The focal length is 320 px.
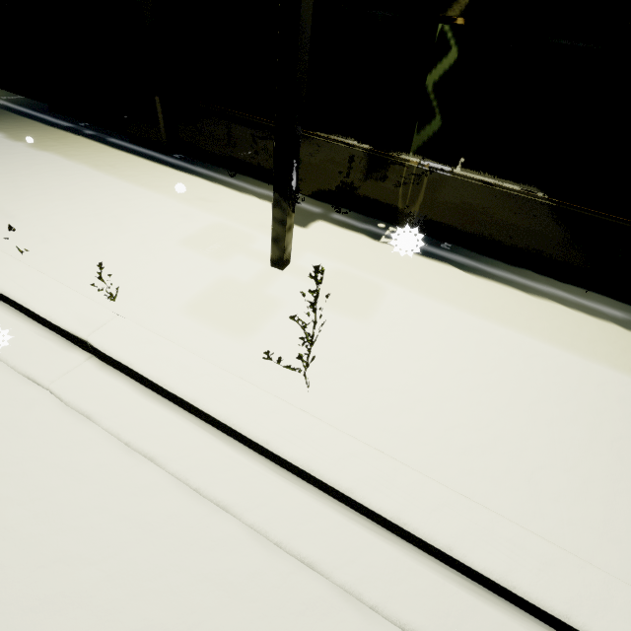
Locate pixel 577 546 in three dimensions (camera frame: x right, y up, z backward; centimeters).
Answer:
(164, -145, -198)

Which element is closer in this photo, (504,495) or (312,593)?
(312,593)

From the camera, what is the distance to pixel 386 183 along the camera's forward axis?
4672 millimetres

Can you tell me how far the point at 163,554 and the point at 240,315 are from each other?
6.17ft

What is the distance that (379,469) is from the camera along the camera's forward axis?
7.02 feet

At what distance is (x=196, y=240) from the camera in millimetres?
3959

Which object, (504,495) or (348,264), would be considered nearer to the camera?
(504,495)

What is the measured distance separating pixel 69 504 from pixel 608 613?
10.6ft

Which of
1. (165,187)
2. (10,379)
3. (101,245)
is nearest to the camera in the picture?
(10,379)

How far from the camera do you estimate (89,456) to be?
2240mm

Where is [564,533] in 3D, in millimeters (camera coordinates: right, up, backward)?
(1595, -1399, -2021)

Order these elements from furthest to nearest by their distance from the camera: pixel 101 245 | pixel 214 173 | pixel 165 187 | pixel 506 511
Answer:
1. pixel 214 173
2. pixel 165 187
3. pixel 101 245
4. pixel 506 511

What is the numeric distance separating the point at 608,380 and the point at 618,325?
3.74 feet

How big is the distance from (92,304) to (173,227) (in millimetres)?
1602

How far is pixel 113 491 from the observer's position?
6.92 feet

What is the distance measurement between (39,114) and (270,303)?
7.62 meters

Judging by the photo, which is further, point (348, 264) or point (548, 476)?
point (348, 264)

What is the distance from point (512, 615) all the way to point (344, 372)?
1793 mm

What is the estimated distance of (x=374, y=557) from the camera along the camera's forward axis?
196 cm

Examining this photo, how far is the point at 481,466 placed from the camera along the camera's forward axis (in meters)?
2.29

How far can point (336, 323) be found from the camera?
3.18m

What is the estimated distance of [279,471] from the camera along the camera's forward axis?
2256mm

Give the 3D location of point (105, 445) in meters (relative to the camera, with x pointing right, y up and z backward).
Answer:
(-1.53, -0.95, -2.31)
